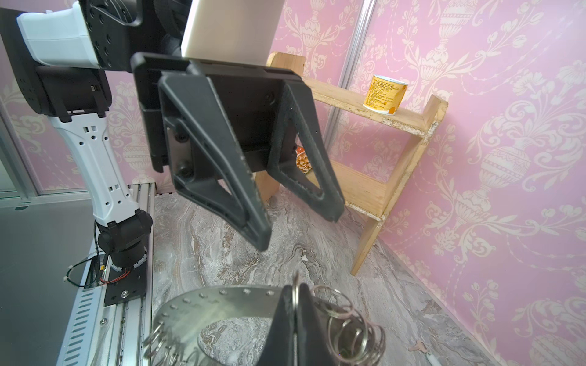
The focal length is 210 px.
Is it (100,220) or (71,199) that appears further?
(71,199)

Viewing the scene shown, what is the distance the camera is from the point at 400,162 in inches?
22.51

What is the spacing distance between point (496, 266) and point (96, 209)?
90.5cm

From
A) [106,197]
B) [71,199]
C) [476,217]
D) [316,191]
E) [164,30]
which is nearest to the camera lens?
[316,191]

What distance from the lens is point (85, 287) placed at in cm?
44.1

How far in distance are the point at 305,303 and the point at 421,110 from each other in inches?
28.77

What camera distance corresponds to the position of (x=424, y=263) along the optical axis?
2.187 ft

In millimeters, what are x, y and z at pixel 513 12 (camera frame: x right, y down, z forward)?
(490, -348, 459)

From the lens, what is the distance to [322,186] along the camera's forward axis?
11.1cm

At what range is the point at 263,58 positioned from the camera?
0.149 m

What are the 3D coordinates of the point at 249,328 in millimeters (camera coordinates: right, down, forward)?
(-99, 304, 445)

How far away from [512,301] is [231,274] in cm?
68.9

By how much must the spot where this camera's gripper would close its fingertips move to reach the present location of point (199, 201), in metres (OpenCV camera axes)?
(-0.051, -0.038, 0.019)

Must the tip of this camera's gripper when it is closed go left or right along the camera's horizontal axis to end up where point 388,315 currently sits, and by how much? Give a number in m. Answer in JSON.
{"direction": "right", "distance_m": 0.249}

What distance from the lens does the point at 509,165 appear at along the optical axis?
0.482 metres

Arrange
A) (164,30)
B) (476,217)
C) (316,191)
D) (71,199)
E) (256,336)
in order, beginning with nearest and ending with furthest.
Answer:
(316,191)
(164,30)
(256,336)
(476,217)
(71,199)

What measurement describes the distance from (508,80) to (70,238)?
1.118m

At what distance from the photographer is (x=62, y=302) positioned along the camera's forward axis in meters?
0.412

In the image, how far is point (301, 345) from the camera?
0.062m

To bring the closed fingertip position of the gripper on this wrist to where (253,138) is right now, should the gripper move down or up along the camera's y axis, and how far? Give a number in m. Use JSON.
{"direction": "up", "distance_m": 0.078}

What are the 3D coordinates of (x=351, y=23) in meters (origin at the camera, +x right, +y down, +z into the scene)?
(0.215, -0.554, 0.782)

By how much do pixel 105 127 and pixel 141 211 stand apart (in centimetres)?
17.5

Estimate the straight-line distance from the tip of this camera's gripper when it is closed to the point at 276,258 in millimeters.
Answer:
541

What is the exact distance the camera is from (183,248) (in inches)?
22.29

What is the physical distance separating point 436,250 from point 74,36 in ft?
2.832

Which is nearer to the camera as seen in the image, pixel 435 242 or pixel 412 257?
pixel 435 242

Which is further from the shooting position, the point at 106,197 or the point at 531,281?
the point at 531,281
